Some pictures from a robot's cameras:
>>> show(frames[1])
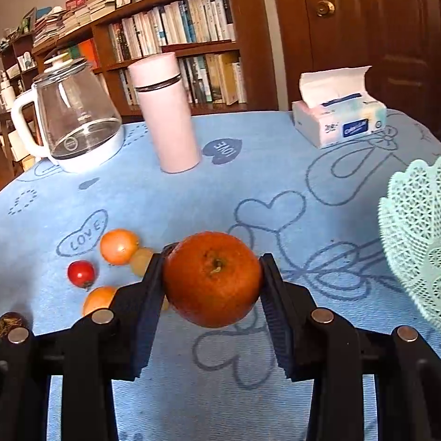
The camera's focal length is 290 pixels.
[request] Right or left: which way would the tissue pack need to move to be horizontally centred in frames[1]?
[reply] left
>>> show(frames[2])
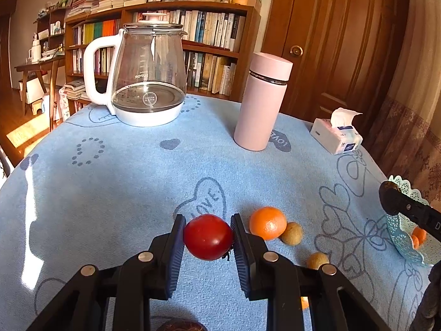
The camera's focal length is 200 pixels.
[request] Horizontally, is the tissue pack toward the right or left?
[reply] right
